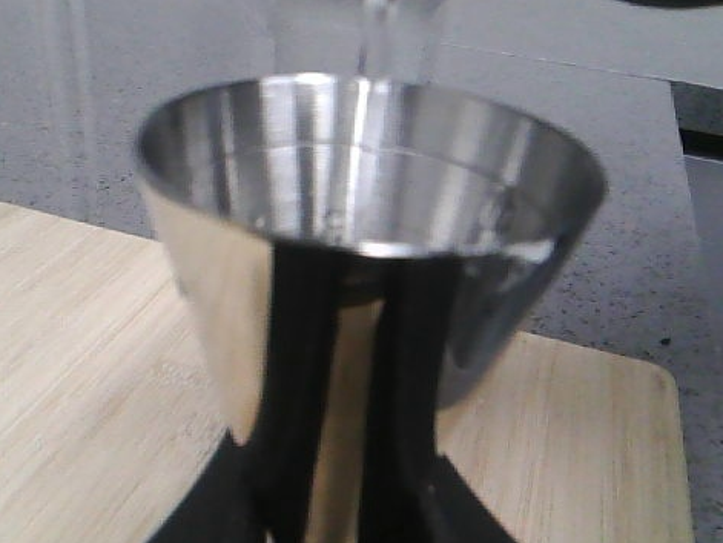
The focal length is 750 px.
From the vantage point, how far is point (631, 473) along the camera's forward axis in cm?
22.1

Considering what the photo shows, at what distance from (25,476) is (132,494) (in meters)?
0.029

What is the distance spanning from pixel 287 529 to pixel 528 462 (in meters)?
0.153

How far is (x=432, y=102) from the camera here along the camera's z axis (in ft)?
0.381

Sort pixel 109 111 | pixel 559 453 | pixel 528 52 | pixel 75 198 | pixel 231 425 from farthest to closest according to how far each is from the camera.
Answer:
pixel 528 52, pixel 109 111, pixel 75 198, pixel 559 453, pixel 231 425

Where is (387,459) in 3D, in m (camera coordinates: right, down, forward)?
(0.003, 0.019, 0.079)

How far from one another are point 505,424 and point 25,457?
13.8 cm

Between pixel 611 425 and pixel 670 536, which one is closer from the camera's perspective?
pixel 670 536

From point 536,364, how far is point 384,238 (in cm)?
15.2

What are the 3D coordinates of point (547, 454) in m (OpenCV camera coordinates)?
(0.054, 0.053, 0.224)

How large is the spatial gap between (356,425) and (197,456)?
0.146 metres

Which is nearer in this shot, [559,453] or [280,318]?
[280,318]

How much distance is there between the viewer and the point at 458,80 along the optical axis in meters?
0.593

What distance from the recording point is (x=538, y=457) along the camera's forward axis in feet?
0.731

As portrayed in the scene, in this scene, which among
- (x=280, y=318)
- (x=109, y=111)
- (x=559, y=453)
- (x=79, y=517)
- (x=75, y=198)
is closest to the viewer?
(x=280, y=318)

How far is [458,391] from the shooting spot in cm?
8.0

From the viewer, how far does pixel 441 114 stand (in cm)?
11.6

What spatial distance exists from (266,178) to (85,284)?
183 mm

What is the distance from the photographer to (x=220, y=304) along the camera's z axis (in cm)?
7.3

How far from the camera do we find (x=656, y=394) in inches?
9.93

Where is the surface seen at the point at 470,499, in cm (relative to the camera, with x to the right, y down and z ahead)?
(1.2, 2.5, 8.4)

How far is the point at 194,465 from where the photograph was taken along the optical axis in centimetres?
20.6

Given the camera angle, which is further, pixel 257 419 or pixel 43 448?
pixel 43 448
